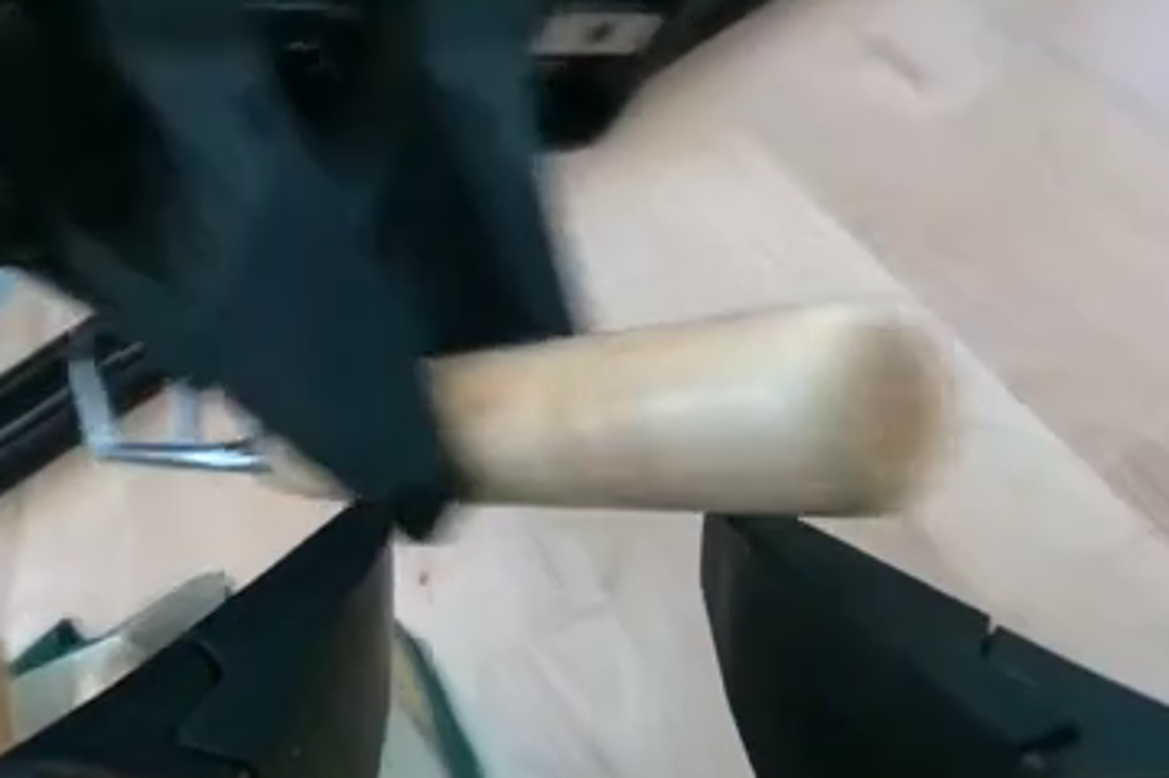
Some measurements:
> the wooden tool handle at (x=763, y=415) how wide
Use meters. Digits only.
0.014
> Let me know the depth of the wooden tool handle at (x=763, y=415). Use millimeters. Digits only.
70
